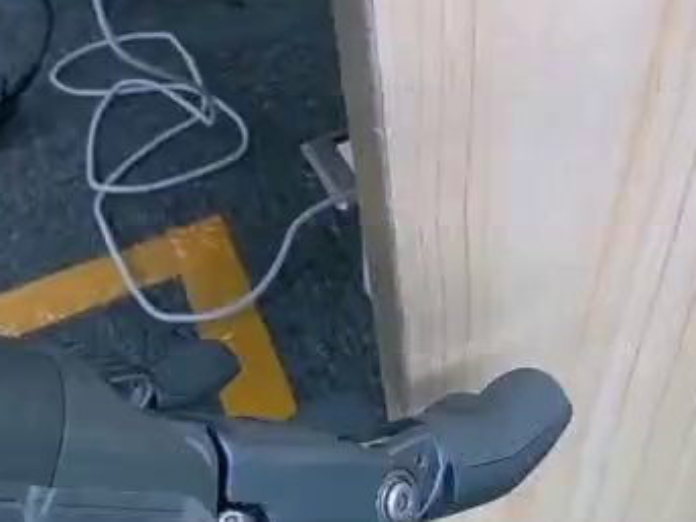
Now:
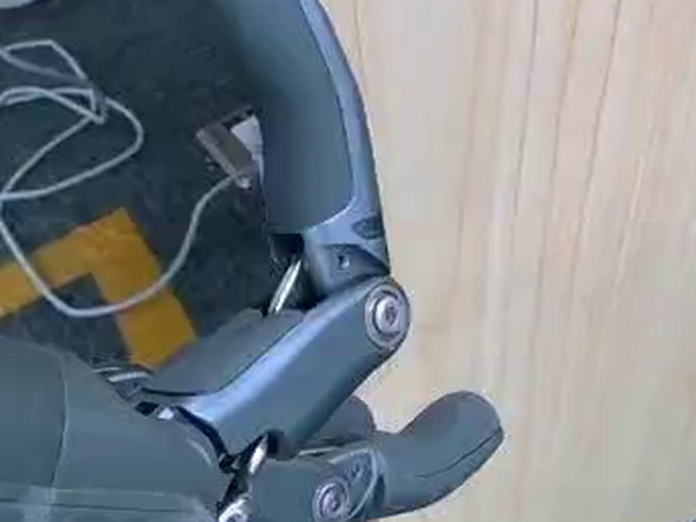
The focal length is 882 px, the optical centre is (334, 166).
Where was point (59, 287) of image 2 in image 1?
[148, 287]
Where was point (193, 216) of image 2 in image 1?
[288, 234]
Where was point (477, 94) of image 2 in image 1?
[600, 284]
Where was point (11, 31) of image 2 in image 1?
[134, 19]
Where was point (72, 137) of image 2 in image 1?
[178, 135]
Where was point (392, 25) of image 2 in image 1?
[508, 221]
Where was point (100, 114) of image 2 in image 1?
[208, 115]
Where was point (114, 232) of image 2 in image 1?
[208, 238]
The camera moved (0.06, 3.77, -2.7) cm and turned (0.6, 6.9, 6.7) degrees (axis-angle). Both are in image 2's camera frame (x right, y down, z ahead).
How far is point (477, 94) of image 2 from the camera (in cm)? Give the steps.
Match in image 1: (600, 284)
Lens distortion: small
Without the rotation = (600, 284) rotated by (-0.6, -6.9, -6.7) degrees = (500, 265)
Disparity in y = 265 - 94 = 171 px
Pixels from centre = 265 - 166 = 99 px
Depth = (focal length * move down - pixels from centre * move ahead) / disparity = (882 * 3.77 - 99 * (-2.7)) / 171 = (3325.14 - (-267.3)) / 171 = 3592.44 / 171 = 21.0 cm
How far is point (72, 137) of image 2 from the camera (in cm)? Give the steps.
Match in image 1: (178, 135)
Lens distortion: small
Without the rotation = (178, 135) rotated by (-0.6, -6.9, -6.7) degrees = (64, 169)
Disparity in y = 169 - 137 = 32 px
Pixels from centre = 169 - 166 = 3 px
Depth = (focal length * move down - pixels from centre * move ahead) / disparity = (882 * 3.77 - 3 * (-2.7)) / 32 = (3325.14 - (-8.1)) / 32 = 3333.24 / 32 = 104.2 cm
